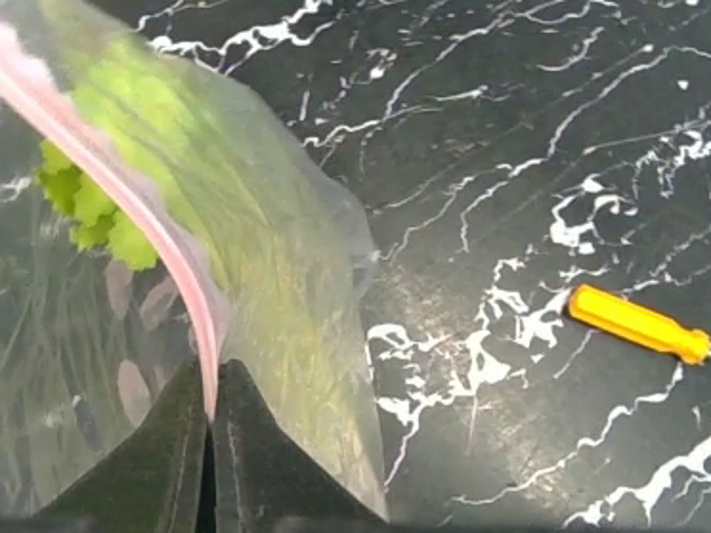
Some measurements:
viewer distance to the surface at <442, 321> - 0.457 m
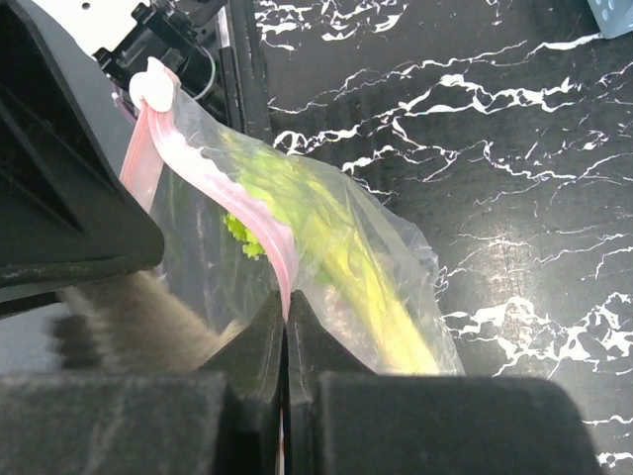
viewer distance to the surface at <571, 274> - 0.377 m
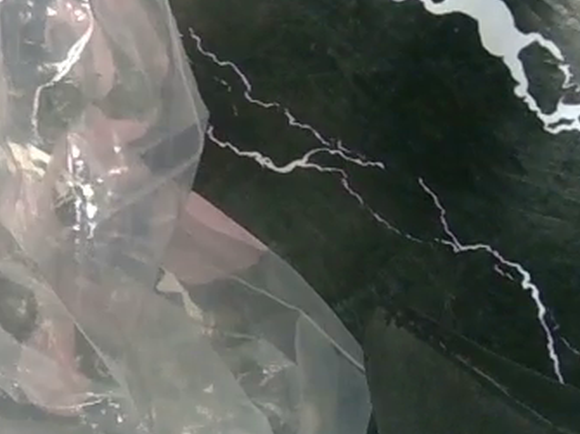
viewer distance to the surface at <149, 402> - 0.233 m
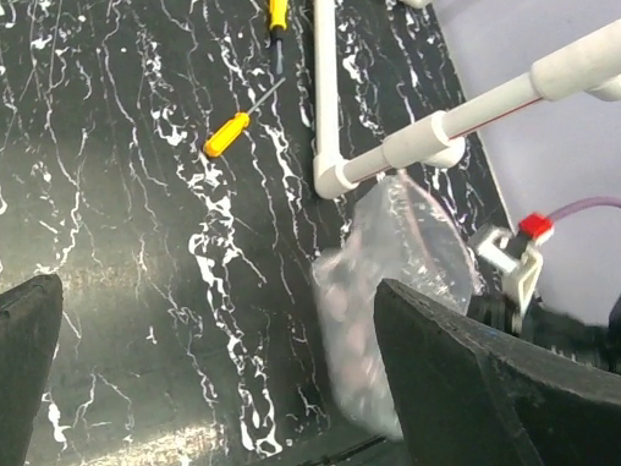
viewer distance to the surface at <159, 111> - 0.511 m
